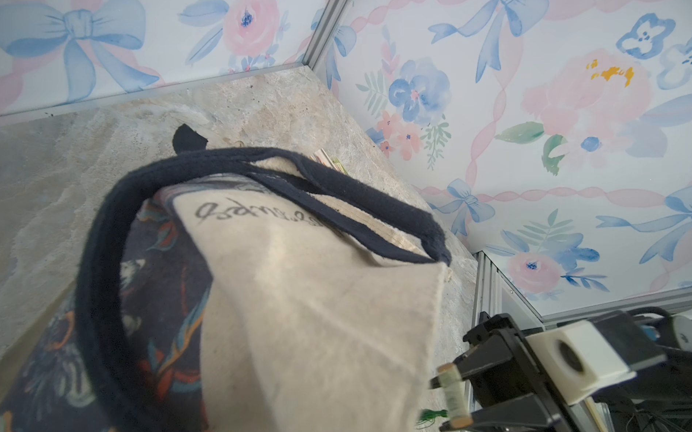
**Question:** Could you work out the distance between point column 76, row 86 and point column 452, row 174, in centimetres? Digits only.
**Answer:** 72.6

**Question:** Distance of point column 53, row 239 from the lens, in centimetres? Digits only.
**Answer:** 23.1

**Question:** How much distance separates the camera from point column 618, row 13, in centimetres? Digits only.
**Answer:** 43.0

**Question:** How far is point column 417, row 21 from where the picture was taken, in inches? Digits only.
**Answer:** 21.7

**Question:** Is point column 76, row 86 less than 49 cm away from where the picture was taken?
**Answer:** yes

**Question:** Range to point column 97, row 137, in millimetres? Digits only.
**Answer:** 293

